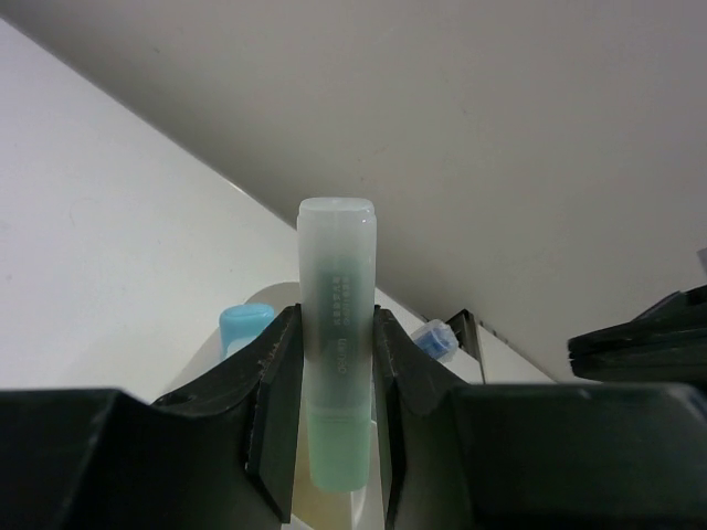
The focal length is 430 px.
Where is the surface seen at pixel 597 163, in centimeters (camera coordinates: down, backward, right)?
(-11.4, -48.1, 26.8)

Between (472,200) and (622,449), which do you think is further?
(472,200)

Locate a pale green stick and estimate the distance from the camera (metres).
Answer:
(337, 254), 0.125 metres

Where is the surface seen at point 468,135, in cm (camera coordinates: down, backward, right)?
(-14.4, -47.7, 12.3)

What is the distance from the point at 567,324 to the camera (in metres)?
0.623

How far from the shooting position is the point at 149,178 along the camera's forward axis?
14.88 inches

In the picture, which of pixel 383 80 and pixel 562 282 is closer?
pixel 383 80

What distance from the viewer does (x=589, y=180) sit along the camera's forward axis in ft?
1.618

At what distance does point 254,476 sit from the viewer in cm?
7.6

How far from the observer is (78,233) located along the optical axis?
296 millimetres

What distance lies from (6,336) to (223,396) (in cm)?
22.3

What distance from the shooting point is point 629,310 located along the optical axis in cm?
59.9

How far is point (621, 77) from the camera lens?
1.398ft

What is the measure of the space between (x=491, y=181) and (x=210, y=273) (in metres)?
0.332

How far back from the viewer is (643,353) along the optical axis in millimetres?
123

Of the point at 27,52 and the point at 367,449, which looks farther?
the point at 27,52

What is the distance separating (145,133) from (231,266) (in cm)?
16.3

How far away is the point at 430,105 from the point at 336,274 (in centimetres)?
38.6

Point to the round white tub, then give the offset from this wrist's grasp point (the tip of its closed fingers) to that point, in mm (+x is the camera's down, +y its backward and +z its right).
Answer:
(323, 509), offset (82, -28, -8)

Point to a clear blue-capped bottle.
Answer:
(434, 339)
